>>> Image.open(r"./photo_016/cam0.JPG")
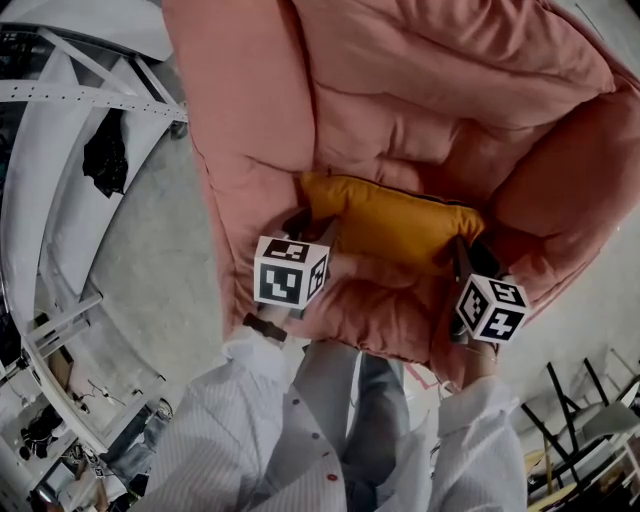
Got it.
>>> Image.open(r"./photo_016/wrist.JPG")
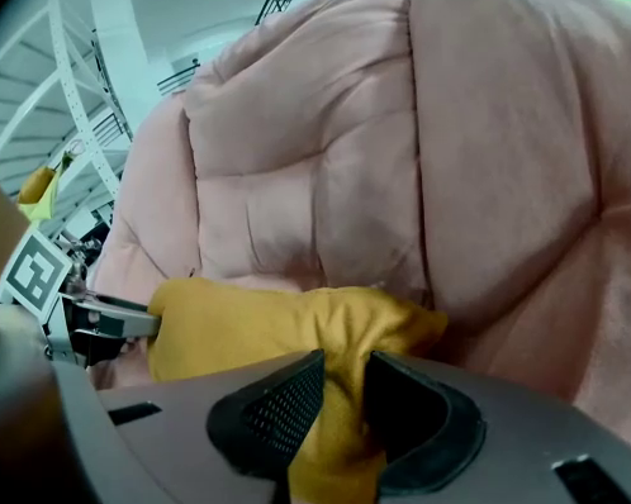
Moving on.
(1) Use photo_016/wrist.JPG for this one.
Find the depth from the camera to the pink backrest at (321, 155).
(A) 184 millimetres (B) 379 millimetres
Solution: (A) 184 millimetres
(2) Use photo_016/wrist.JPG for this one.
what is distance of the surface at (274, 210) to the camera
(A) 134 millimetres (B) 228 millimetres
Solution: (B) 228 millimetres
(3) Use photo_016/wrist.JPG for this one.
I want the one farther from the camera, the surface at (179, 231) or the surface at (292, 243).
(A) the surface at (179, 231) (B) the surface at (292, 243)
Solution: (A) the surface at (179, 231)
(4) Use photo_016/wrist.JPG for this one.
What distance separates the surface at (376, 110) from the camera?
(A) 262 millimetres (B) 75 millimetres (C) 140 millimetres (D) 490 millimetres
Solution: (C) 140 millimetres
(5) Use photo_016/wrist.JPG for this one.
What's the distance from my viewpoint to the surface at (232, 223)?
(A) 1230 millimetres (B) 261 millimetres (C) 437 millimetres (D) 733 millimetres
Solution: (B) 261 millimetres
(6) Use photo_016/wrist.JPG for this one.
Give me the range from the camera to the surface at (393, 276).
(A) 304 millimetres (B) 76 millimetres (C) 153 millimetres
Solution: (C) 153 millimetres
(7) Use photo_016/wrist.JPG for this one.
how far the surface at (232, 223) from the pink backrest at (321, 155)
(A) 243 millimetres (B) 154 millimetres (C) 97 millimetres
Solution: (B) 154 millimetres
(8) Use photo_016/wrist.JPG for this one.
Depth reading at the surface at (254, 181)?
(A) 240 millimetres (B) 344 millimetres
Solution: (A) 240 millimetres
